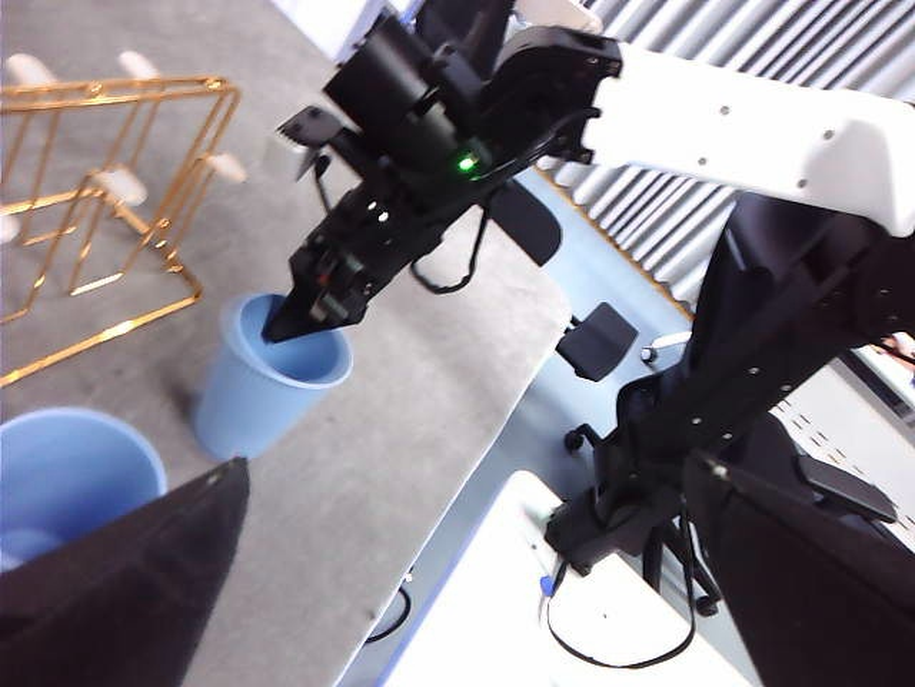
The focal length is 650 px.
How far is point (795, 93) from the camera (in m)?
0.353
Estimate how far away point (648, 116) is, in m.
0.354
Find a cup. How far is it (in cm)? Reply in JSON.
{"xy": [265, 385], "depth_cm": 40.7}
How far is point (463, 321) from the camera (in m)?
0.771
